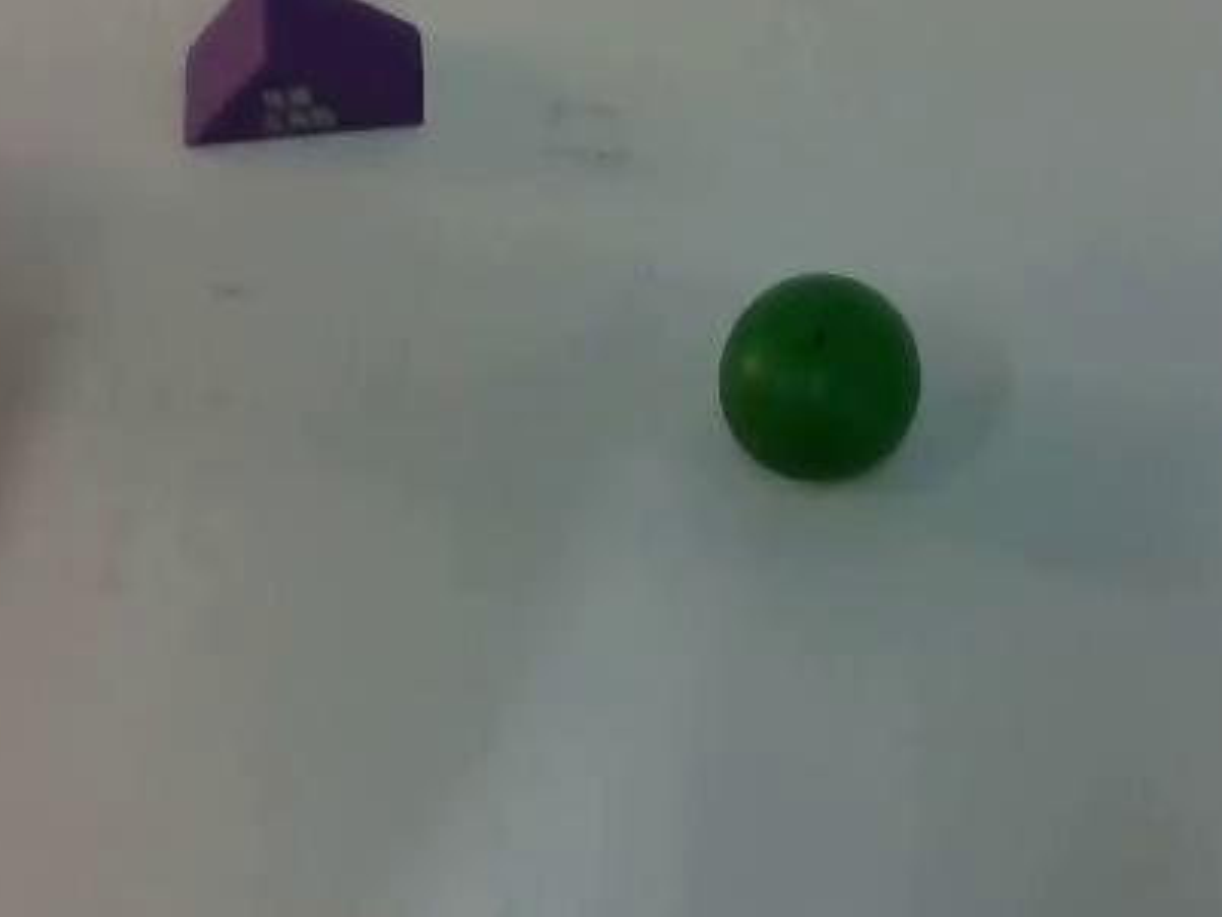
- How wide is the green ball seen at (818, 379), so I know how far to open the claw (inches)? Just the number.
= 1.7
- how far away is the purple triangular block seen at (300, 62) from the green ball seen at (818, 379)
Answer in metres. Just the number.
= 0.156
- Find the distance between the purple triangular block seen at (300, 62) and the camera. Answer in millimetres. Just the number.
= 440
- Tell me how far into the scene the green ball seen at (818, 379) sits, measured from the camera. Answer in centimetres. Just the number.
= 38.8
